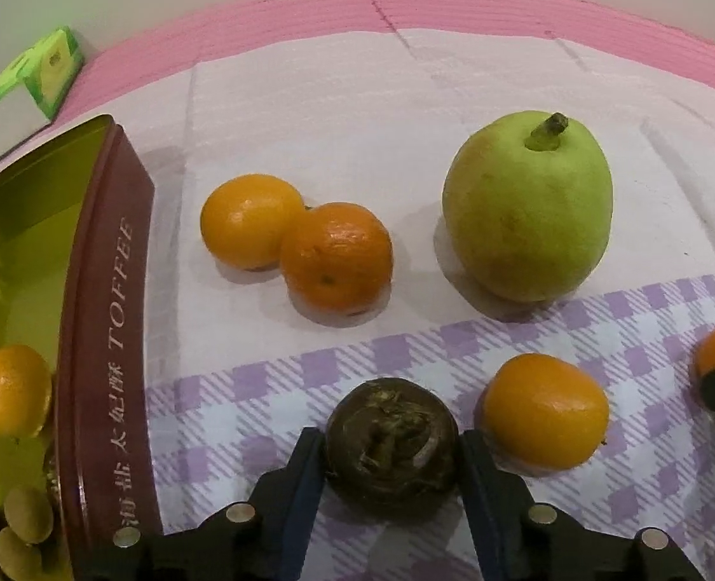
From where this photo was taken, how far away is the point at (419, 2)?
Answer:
Close to 0.284 meters.
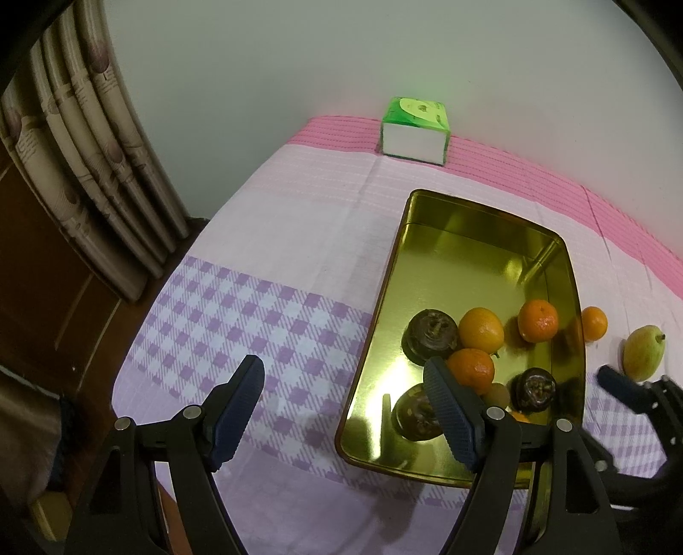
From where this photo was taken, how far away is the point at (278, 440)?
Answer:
Close to 0.165 meters.
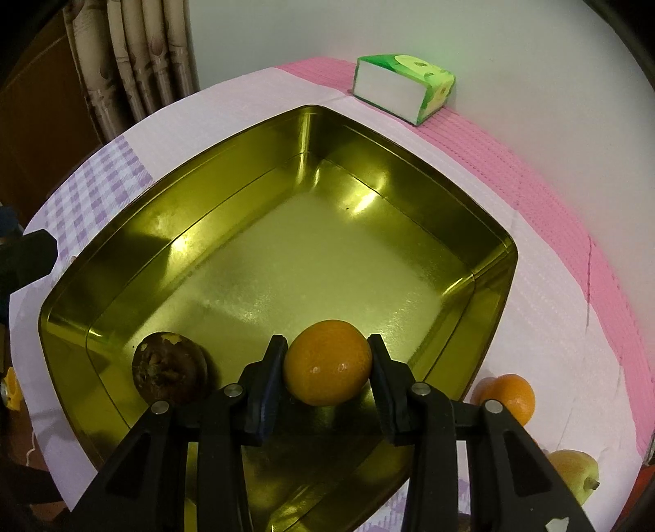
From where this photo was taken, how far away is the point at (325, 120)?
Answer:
Close to 0.155 meters.
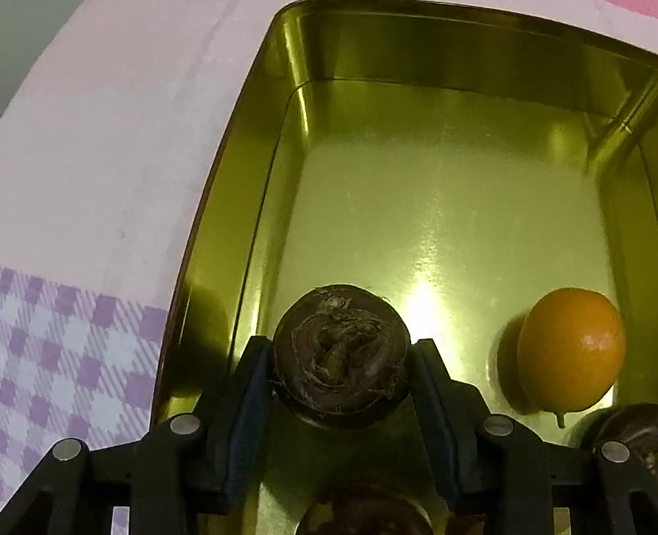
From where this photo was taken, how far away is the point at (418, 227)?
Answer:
Close to 0.146 meters.
